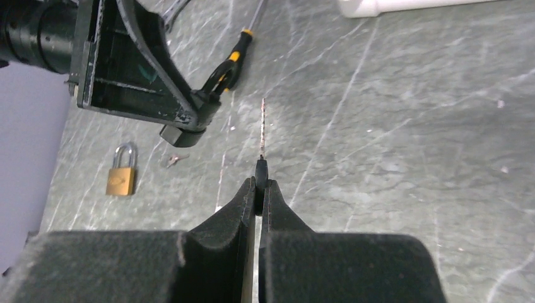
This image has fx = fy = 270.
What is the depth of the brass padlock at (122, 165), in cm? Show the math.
Real size ≈ 10.4 cm
Edges: (118, 195), (126, 143)
Size in pixels = √((126 − 118)² + (195 − 143)²) = 53 px
Distance from the camera = focal length × real size / size in pixels = 270 × 10.4 / 53 = 53.0 cm
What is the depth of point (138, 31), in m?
0.207
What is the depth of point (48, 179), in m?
0.660
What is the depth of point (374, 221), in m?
0.307
